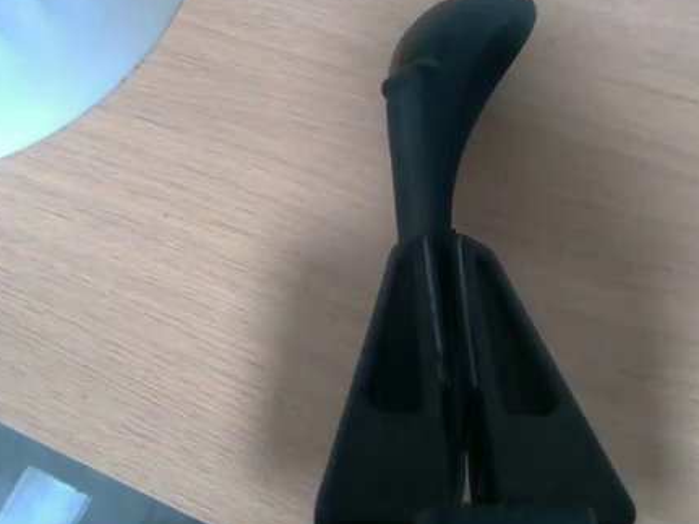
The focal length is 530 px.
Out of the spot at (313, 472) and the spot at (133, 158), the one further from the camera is the spot at (133, 158).
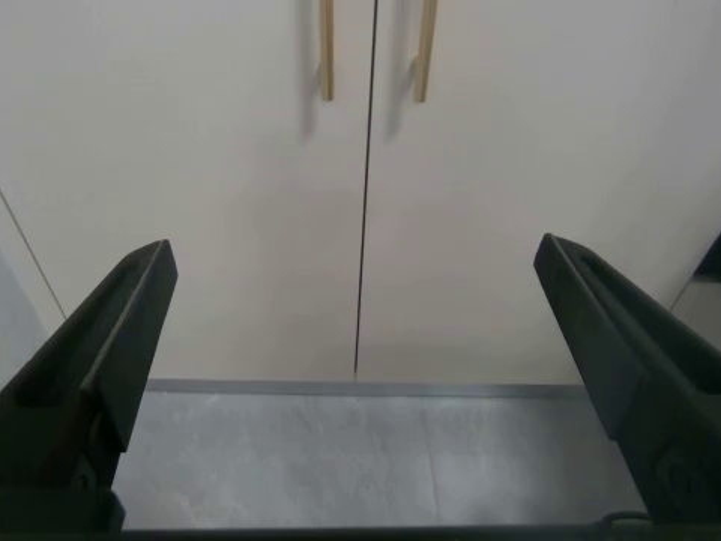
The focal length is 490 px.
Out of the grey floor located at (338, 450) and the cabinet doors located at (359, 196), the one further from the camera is the grey floor.
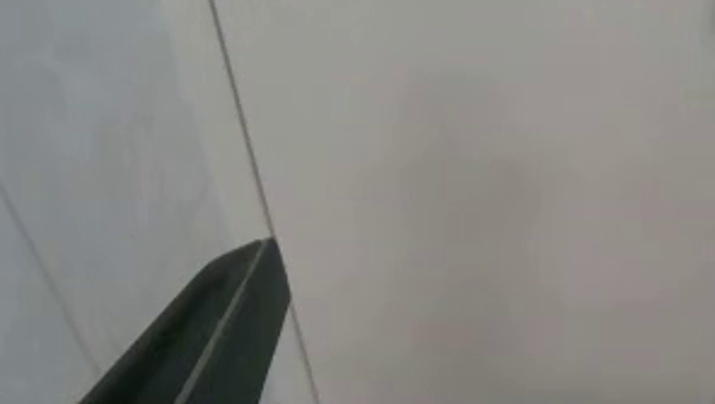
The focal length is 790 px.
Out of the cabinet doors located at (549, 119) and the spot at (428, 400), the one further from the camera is the spot at (428, 400).
